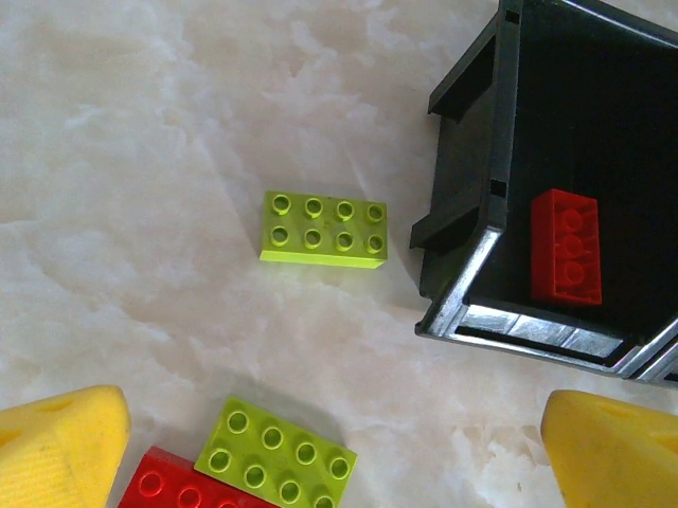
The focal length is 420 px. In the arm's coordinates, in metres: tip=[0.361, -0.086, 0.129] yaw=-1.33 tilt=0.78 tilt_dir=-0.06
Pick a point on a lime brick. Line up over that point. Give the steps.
Lime brick: at (278, 457)
Where the gripper would land: (266, 392)
Gap right in the picture ≈ 0.004 m
Gap up in the picture ≈ -0.026 m
Picture right, in the arm's axes = (cos(yaw), sin(yaw)) = (cos(-1.33), sin(-1.33)) = (0.238, -0.971)
Picture up, in the arm's axes = (-sin(yaw), cos(yaw)) = (0.971, 0.238)
Move = gap right * picture right + gap up * picture up = 0.004 * (0.238, -0.971) + (-0.026) * (0.971, 0.238) = (-0.024, -0.010) m
New position = tip + move = (0.361, -0.086) + (-0.024, -0.010) = (0.337, -0.096) m
Distance to move = sqrt((-0.024)^2 + (-0.010)^2) = 0.026 m
Already lined up (within 0.02 m)? 0.026 >= 0.02, so no
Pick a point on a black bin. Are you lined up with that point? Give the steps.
Black bin: at (471, 159)
Where the gripper would land: (266, 392)
Gap right in the picture ≈ 0.084 m
Gap up in the picture ≈ 0.109 m
Picture right, in the arm's axes = (cos(yaw), sin(yaw)) = (cos(-1.33), sin(-1.33)) = (0.238, -0.971)
Picture up, in the arm's axes = (-sin(yaw), cos(yaw)) = (0.971, 0.238)
Move = gap right * picture right + gap up * picture up = 0.084 * (0.238, -0.971) + 0.109 * (0.971, 0.238) = (0.126, -0.056) m
New position = tip + move = (0.361, -0.086) + (0.126, -0.056) = (0.487, -0.142) m
Distance to move = sqrt(0.126^2 + (-0.056)^2) = 0.138 m
Lined up (within 0.02 m)? 0.138 >= 0.02, so no
